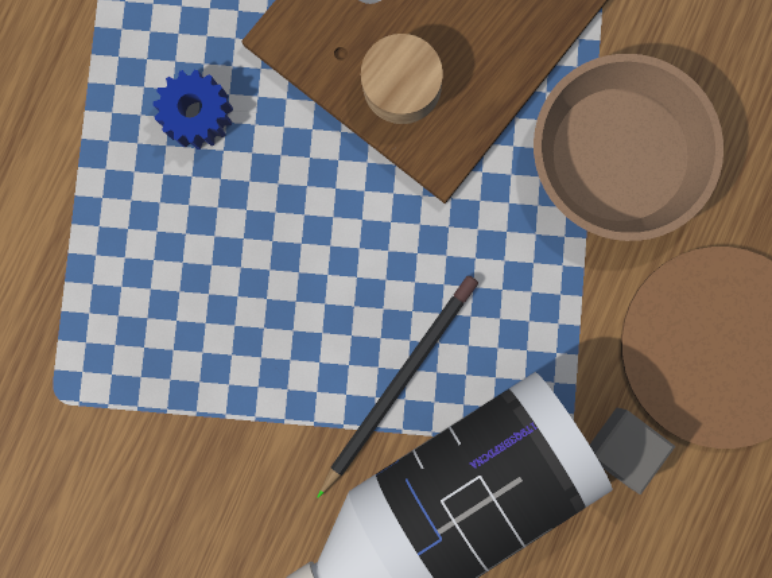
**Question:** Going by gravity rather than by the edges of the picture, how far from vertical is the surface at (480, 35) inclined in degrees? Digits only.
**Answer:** 90

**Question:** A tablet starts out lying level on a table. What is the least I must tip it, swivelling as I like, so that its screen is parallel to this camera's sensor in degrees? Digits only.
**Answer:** 4

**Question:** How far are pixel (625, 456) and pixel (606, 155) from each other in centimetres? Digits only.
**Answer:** 15

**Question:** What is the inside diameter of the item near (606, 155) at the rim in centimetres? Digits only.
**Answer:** 9

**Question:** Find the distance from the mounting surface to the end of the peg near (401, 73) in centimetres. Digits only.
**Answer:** 2

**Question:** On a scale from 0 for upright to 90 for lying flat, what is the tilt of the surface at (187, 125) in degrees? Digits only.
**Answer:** 90

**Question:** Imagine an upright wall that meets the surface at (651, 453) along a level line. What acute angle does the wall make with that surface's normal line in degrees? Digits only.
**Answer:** 0

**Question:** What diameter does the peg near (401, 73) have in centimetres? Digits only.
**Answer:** 4

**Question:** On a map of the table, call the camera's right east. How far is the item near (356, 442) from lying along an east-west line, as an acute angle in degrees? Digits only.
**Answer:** 54

